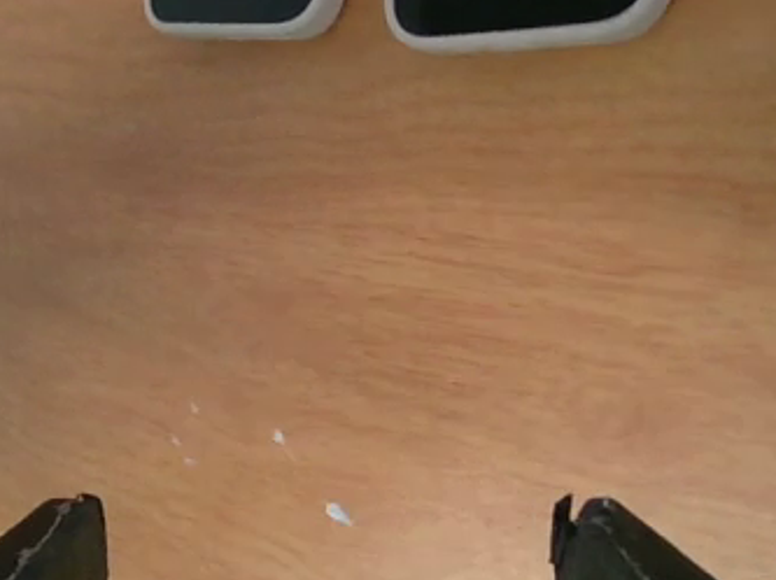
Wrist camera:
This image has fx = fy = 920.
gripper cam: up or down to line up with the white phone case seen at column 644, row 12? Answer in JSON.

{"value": "up"}

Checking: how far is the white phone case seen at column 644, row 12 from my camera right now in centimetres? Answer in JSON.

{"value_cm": 20.7}

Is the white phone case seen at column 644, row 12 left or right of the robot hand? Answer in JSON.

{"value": "right"}

